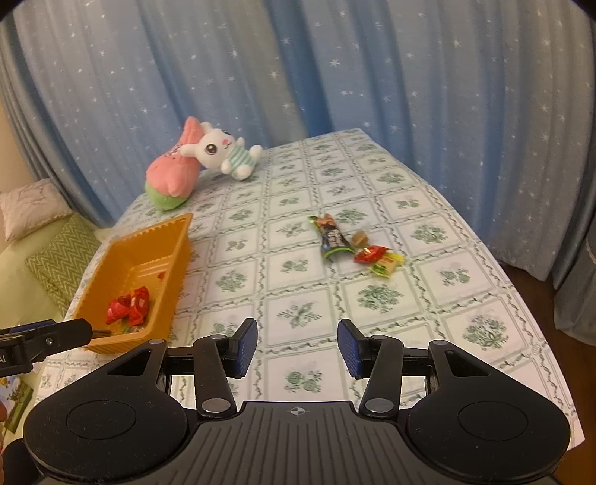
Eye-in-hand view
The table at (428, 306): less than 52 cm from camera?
yep
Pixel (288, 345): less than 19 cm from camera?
nope
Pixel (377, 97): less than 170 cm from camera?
yep
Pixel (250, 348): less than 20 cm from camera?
yep
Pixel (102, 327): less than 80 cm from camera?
yep
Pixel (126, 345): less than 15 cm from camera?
nope
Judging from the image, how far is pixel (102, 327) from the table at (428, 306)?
51.6 cm
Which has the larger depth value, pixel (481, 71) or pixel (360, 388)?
pixel (481, 71)
